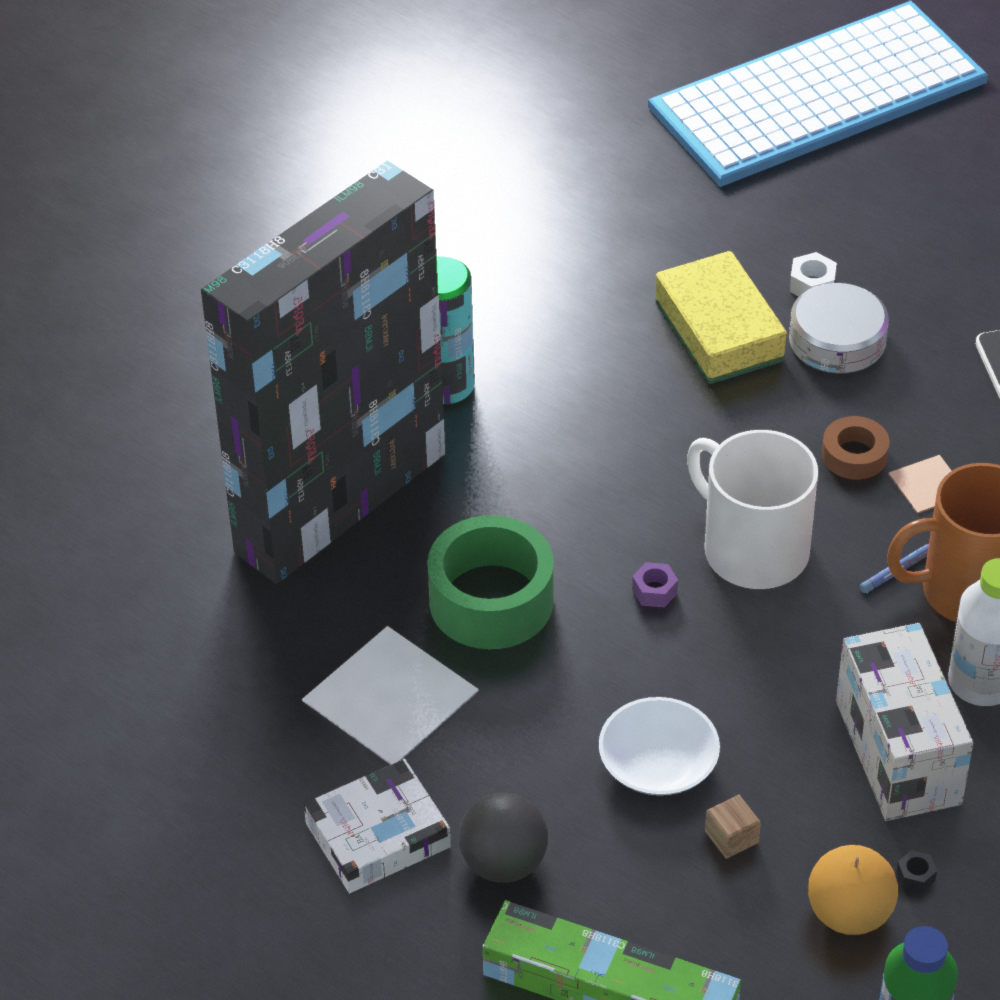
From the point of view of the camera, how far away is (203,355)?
8.278ft

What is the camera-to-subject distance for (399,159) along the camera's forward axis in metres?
2.693

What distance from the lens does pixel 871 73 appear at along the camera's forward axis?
2741mm

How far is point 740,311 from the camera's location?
2.499 metres

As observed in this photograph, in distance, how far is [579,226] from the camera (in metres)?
2.628

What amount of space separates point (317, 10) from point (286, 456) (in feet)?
2.431

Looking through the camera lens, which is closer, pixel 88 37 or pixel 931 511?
pixel 931 511

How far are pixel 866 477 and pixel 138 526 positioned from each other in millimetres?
612

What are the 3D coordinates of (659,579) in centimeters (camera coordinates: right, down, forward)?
(13.0, 6.5, 233.8)

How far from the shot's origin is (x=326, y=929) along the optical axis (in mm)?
2121

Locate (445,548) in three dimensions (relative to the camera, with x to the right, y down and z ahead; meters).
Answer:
(-0.044, 0.039, 2.305)

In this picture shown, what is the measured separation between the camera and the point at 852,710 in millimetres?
2212

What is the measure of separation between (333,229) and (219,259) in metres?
0.439

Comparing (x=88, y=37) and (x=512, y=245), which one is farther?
(x=88, y=37)

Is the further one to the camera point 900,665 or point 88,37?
point 88,37

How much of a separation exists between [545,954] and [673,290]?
69.7cm

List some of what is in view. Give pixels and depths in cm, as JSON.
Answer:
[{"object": "keyboard", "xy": [816, 92], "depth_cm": 272.7}, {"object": "mug", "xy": [756, 531], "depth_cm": 228.3}]

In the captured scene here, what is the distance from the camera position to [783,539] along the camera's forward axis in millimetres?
2294
